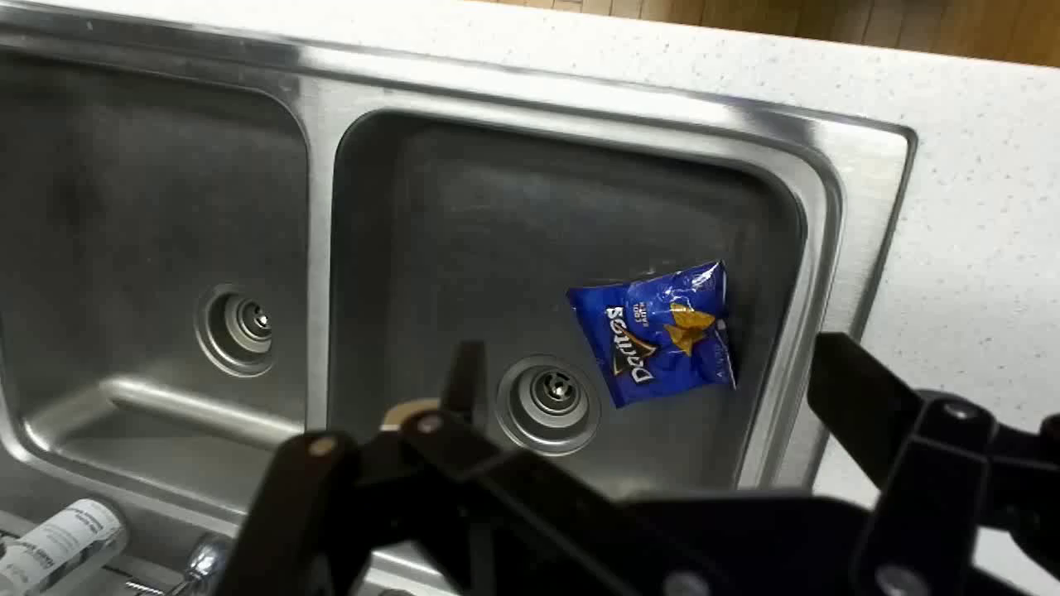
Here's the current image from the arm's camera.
Estimate the camera's range to the sink.
(A) 26.8in
(B) 15.0in
=> (B) 15.0in
Where along the depth axis is the drain, counting from the camera?
(A) 26.3in
(B) 12.2in
(C) 17.9in
=> (A) 26.3in
Before the grasp: does the blue snack packet fit within a 2.6in grip aperture?
(A) Yes
(B) No
=> (B) No
How far back from the lens is the divider?
(A) 11.7in
(B) 34.8in
(C) 20.2in
=> (C) 20.2in
